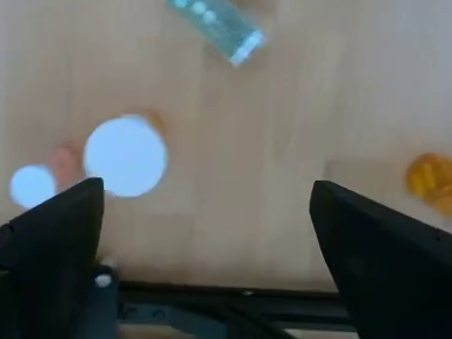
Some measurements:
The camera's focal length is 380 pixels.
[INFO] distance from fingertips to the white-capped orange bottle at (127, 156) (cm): 10.5
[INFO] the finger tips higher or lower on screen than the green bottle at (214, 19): lower
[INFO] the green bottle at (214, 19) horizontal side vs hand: right
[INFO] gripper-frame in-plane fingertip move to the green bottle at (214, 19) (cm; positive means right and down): 1.5, -4.2
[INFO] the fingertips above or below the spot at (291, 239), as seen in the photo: above
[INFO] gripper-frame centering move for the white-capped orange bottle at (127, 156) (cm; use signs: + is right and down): -3.6, 2.8
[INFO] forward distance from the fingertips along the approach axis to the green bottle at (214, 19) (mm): 154
